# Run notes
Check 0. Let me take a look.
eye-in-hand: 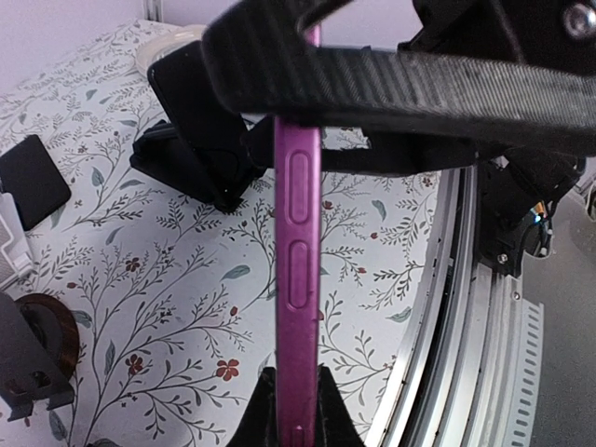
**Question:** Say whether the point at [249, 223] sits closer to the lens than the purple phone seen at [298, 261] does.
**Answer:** No.

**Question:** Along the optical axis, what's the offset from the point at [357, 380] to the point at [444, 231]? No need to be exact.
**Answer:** 4 inches.

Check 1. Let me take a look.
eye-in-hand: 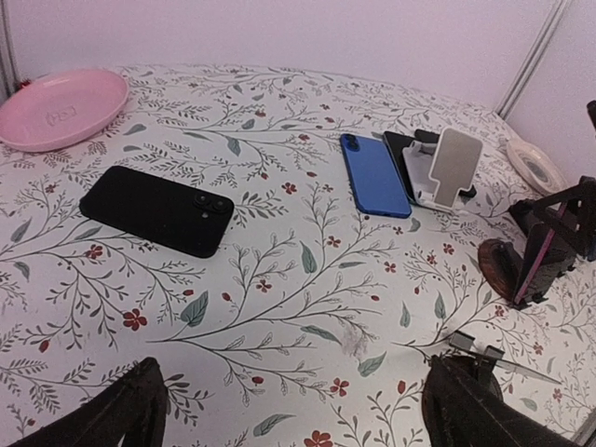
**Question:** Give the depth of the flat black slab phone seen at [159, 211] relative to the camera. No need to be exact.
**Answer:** 11 inches.

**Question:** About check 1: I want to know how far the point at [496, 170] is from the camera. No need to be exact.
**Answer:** 20 inches.

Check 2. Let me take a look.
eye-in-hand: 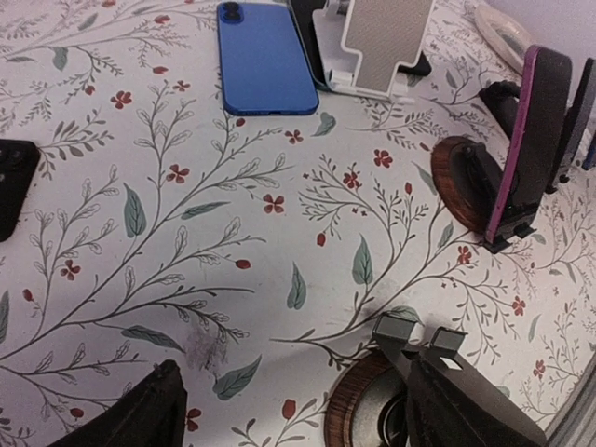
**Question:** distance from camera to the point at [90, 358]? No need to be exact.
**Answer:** 5 inches.

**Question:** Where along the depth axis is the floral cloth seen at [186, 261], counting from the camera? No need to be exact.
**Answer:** 7 inches.

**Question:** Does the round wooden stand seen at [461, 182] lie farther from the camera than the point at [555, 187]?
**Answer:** No.

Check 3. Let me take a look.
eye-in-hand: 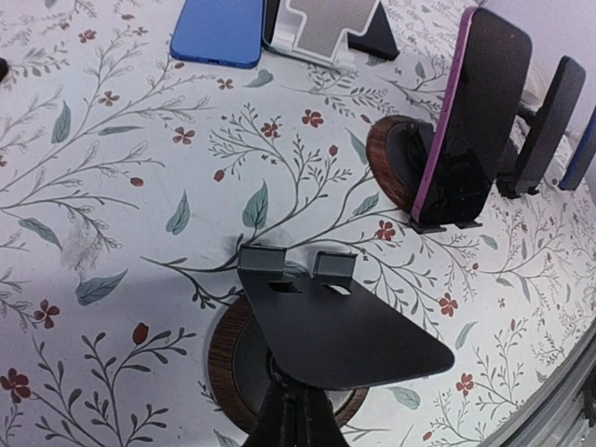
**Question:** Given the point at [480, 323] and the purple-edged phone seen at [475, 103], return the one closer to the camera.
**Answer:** The purple-edged phone seen at [475, 103].

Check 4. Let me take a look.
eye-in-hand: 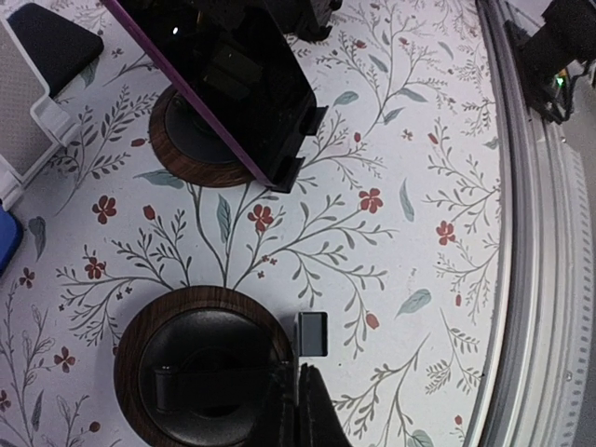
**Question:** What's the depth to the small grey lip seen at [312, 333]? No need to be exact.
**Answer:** 6 inches.

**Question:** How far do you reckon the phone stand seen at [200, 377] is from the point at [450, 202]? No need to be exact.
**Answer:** 8 inches.

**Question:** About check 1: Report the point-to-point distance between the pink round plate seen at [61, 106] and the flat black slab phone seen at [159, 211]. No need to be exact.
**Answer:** 11 inches.

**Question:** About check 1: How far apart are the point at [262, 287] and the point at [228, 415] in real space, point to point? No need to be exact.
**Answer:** 4 inches.

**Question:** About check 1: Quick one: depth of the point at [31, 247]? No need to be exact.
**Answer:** 9 inches.

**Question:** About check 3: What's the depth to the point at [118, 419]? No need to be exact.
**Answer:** 5 inches.

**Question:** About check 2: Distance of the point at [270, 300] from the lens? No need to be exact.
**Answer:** 7 inches.

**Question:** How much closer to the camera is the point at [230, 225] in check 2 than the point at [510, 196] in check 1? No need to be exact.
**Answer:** 11 inches.

